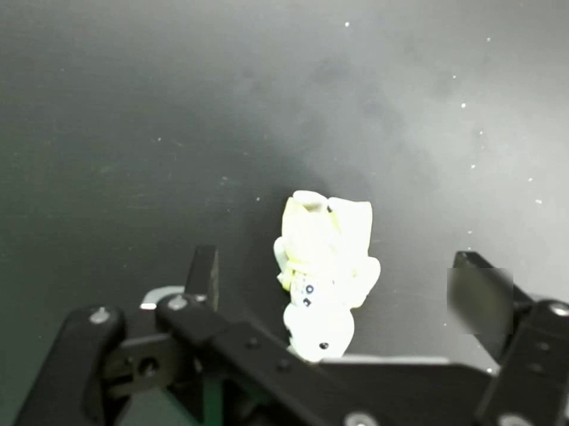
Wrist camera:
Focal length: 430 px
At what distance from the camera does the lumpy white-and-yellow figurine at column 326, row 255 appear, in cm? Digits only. 18.9
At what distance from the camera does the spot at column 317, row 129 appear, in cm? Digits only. 20.6
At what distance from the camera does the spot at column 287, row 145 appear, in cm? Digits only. 20.7
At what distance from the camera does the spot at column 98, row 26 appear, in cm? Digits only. 19.1
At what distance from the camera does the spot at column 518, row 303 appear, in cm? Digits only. 13.0
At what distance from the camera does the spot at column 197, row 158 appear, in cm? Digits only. 20.6
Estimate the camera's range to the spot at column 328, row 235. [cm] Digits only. 18.8
